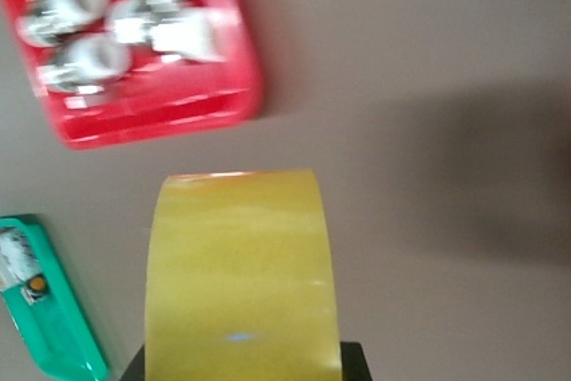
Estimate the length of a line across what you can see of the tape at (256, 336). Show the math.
Physical span ~ 5.2 cm
Edges: (145, 341), (337, 333)
Apparent span = sqrt((337 - 145)**2 + (341 - 333)**2) = 192 px
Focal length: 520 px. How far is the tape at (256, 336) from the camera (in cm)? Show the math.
Distance = focal length * physical span / apparent span = 520 * 5.2 / 192 = 14.1 cm
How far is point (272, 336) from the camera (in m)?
0.141
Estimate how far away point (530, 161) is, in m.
0.320
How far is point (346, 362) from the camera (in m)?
0.139
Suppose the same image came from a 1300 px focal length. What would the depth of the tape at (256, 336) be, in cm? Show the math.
Distance = focal length * physical span / apparent span = 1300 * 5.2 / 192 = 35.2 cm
